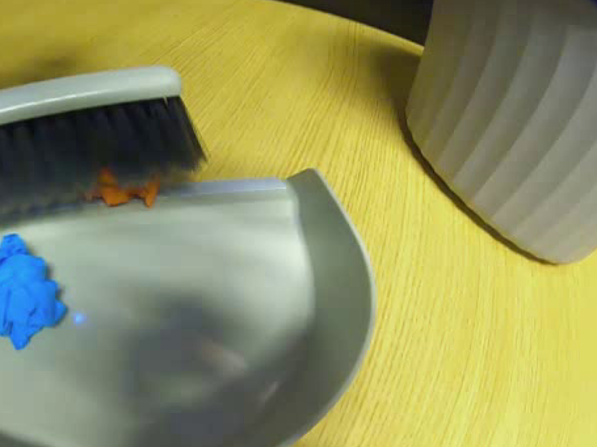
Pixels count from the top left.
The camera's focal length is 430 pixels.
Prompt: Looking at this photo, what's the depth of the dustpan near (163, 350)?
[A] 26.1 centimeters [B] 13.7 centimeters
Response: [B]

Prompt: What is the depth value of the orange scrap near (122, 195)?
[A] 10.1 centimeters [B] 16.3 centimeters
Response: [B]

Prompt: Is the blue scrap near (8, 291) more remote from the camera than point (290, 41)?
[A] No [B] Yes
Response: [A]

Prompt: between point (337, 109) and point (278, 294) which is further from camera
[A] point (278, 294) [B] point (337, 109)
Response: [B]

